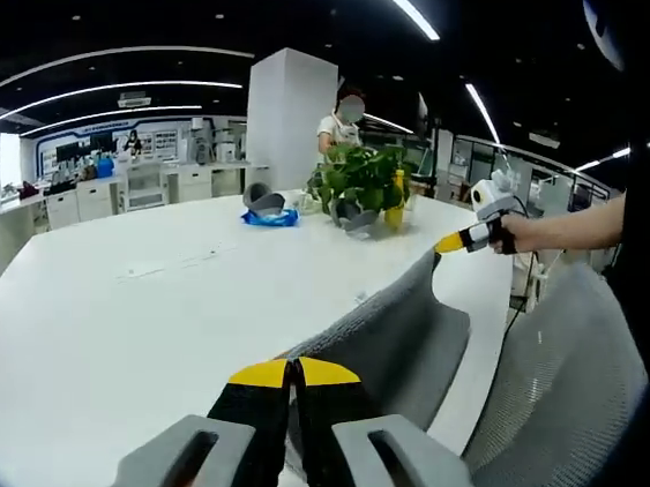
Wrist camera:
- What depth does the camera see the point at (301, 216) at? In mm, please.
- About 892 millimetres.
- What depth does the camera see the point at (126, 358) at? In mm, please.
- About 208 millimetres.
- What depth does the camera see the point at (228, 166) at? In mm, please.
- About 2879 millimetres.
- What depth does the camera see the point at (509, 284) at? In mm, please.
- About 524 millimetres.
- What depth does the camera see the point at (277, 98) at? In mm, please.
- About 3095 millimetres.
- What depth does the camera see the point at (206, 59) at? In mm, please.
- About 3039 millimetres.
